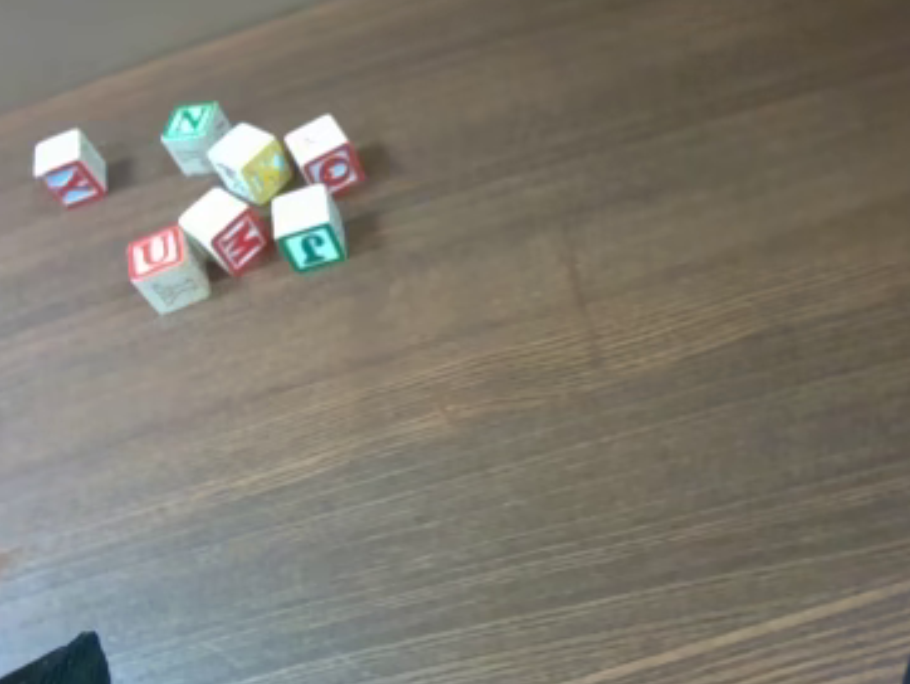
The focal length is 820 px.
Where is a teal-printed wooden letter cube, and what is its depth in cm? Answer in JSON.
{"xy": [305, 217], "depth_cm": 41.9}
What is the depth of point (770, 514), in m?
0.320
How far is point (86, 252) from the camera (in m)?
0.484
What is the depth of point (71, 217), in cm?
50.5
